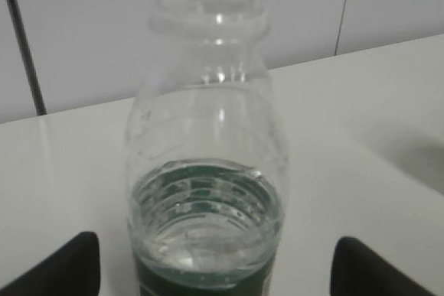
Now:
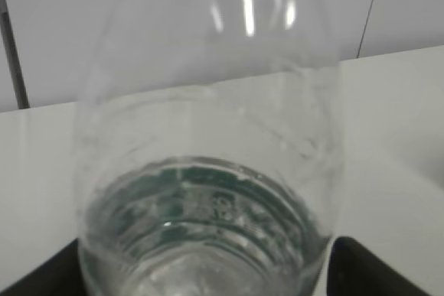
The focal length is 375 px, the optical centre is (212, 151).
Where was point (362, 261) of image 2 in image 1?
on the gripper
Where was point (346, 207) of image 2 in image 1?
[313, 184]
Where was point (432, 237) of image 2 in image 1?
[380, 203]
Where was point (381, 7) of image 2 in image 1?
[353, 7]
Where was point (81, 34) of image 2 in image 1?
[89, 49]
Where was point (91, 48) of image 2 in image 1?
[97, 60]
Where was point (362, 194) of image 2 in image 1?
[327, 173]
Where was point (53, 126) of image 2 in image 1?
[70, 129]
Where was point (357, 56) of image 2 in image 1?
[335, 52]
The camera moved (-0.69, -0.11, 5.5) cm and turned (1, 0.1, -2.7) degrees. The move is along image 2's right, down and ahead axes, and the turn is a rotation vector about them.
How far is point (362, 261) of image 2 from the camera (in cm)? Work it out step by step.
In image 1: it moves with the camera, so can't triangulate
Estimated depth ≈ 10.0 cm
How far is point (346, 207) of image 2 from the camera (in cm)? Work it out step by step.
In image 1: (313, 184)
Lens distortion: small
With the camera's turn undone = (313, 184) rotated by (-1, -0.1, 2.7) degrees = (311, 195)
Parallax in x = 311 - 346 = -35 px
Pixels from centre = 311 - 212 = 99 px
Depth = (focal length × move right - pixels from centre × move ahead) / parallax = (375 × (-0.69) - 99 × 5.5) / (-35) = (-258.75 - 544.5) / (-35) = -803.25 / (-35) = 22.9 cm
